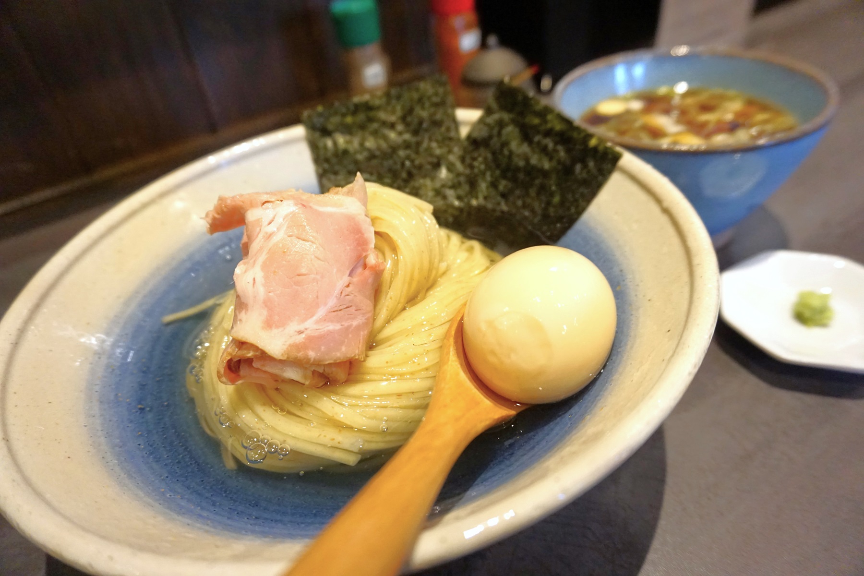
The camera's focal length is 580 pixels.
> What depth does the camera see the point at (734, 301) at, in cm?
Its depth is about 26 centimeters.
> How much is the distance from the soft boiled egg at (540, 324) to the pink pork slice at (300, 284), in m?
Just about 0.08 meters.
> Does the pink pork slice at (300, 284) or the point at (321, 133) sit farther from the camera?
The point at (321, 133) is further away.
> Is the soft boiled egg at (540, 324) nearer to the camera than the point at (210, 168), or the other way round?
The soft boiled egg at (540, 324) sits closer.
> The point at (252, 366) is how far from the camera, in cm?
19 centimeters.
